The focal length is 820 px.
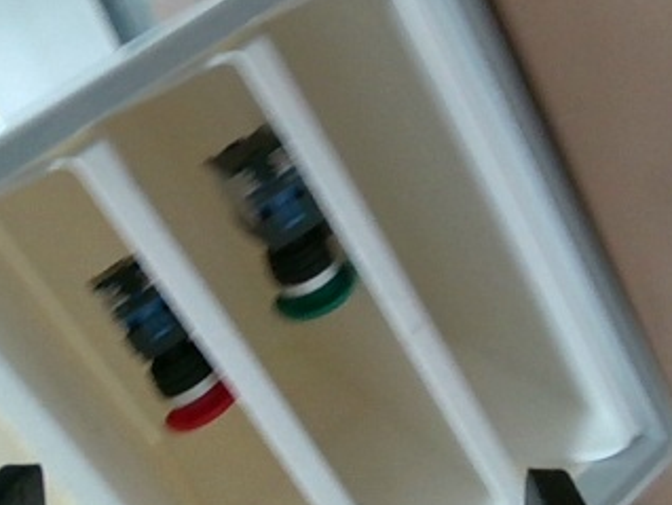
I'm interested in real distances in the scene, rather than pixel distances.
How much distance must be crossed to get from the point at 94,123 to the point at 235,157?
0.08 meters

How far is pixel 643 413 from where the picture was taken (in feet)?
1.25

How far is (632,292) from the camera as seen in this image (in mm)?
356

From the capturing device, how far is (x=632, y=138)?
0.29 m

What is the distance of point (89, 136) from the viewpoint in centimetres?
26.7

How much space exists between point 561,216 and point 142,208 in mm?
173

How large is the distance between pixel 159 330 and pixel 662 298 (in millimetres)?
209

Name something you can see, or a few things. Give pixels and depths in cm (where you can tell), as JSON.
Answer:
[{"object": "drawer", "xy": [58, 345]}, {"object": "red-capped button", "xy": [176, 360], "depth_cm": 35.3}]

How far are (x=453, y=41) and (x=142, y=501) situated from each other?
21.1cm

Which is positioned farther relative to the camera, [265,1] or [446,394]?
[446,394]

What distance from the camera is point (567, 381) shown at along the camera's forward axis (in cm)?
40.6

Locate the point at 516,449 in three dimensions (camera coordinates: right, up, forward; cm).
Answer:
(9.1, -9.9, 42.0)

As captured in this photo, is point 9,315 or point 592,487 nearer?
point 9,315

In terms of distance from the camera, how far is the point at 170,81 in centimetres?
27.8

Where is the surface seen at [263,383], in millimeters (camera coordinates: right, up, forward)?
(-26, -47, 300)

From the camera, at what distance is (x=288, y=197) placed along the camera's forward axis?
328 millimetres

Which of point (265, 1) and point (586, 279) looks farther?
point (586, 279)

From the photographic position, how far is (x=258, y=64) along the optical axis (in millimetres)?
285
